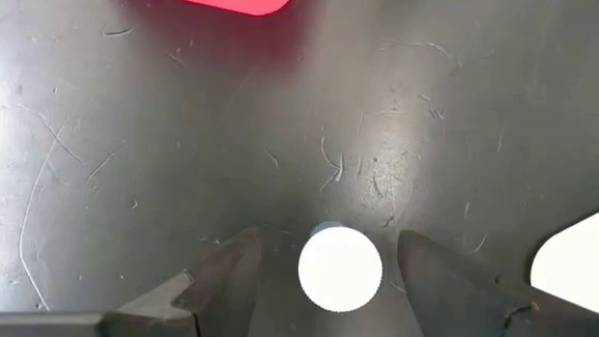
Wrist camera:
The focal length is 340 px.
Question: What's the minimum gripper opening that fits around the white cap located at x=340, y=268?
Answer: 2.7 centimeters.

